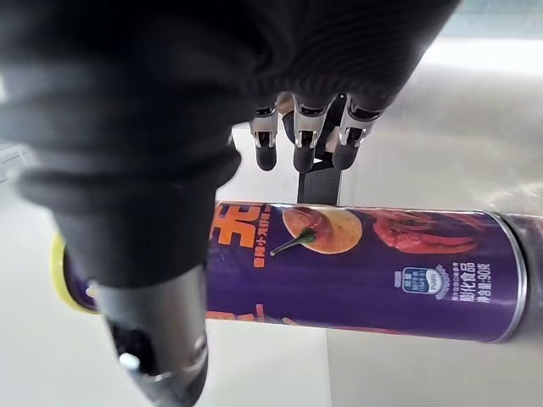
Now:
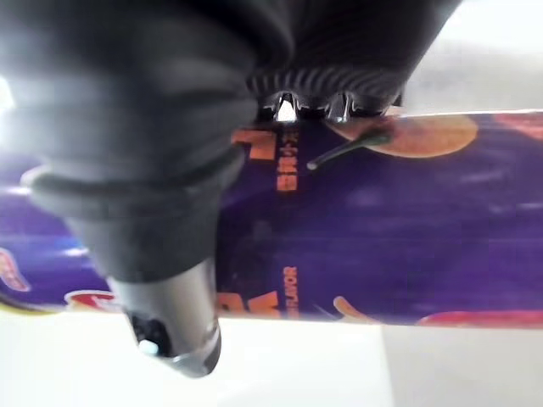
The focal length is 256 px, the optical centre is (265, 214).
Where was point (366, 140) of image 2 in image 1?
[302, 239]
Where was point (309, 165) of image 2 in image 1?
[271, 253]
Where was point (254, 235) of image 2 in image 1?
[237, 294]
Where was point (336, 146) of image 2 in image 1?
[286, 241]
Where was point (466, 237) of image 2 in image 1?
[349, 300]
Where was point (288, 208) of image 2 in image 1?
[257, 279]
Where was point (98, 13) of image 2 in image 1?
on the gripper
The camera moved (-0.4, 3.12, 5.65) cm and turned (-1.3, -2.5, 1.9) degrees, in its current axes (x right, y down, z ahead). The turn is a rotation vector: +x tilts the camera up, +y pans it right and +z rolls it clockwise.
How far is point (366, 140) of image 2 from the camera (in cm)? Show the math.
In image 1: (302, 239)
Lens distortion: small
With the camera's turn undone = (302, 239) rotated by (1.3, 2.5, -1.9) degrees = (314, 232)
Disparity in y = 232 - 140 = 92 px
Pixels from centre = 232 - 214 = 18 px
Depth = (focal length * move down - pixels from centre * move ahead) / disparity = (256 * 3.12 - 18 * 5.65) / 92 = (798.72 - 101.7) / 92 = 697.02 / 92 = 7.6 cm
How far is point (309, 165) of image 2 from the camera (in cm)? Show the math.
In image 1: (271, 253)
Lens distortion: small
With the camera's turn undone = (271, 253) rotated by (1.3, 2.5, -1.9) degrees = (283, 247)
Disparity in y = 247 - 165 = 82 px
Pixels from centre = 247 - 214 = 33 px
Depth = (focal length * move down - pixels from centre * move ahead) / disparity = (256 * 3.12 - 33 * 5.65) / 82 = (798.72 - 186.45) / 82 = 612.27 / 82 = 7.5 cm
